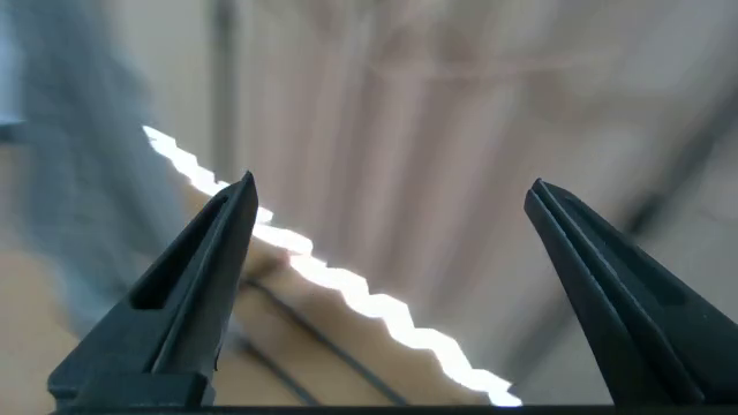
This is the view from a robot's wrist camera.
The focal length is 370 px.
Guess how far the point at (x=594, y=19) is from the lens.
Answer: Depth: 58.3 cm.
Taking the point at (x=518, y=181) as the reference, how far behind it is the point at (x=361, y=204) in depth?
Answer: 23.8 cm more distance.
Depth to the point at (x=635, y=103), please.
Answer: Maybe 60.8 cm.
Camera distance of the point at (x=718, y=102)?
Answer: About 55.8 cm from the camera.
